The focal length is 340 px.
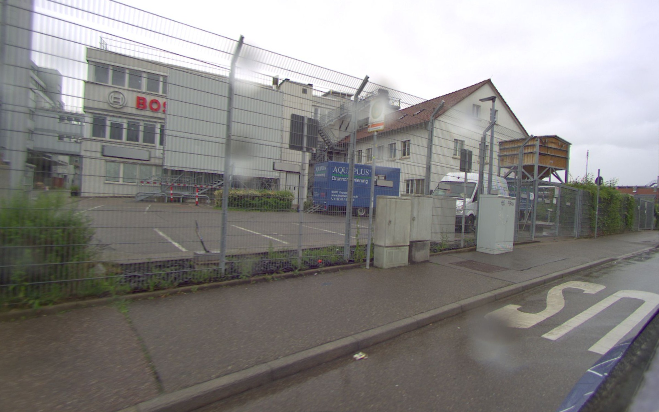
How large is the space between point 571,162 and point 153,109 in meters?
22.5

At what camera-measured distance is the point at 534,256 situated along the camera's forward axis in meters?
8.75

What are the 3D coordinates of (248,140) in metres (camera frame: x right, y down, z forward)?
(-1.23, -0.94, 5.45)

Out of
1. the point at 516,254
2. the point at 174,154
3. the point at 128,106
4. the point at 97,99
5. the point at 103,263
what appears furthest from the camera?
the point at 174,154

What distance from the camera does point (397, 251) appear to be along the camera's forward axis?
6924 millimetres

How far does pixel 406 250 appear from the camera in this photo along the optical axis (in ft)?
23.3

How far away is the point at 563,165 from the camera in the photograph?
64.3 ft

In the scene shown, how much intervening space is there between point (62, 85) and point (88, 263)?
7.02 ft

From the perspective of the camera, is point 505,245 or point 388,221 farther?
point 505,245

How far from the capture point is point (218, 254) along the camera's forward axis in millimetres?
5419

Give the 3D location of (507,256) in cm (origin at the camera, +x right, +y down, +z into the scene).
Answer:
(489, 140, 917)

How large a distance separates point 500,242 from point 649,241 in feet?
38.5

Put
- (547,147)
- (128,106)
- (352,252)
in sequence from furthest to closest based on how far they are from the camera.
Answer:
(547,147) → (352,252) → (128,106)

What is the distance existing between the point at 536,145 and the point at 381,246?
16.3 metres

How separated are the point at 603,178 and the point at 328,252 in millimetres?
15950

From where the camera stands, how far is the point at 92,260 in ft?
15.5

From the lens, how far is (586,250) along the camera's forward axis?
10452 millimetres

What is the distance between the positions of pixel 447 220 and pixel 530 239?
430 cm

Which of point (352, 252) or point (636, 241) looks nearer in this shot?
point (352, 252)

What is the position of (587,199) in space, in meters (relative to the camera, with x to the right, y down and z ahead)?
(12.26, -0.12, 15.91)

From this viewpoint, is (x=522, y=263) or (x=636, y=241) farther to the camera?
(x=636, y=241)

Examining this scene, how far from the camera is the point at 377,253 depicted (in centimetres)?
688

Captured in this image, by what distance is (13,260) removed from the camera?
12.3 ft
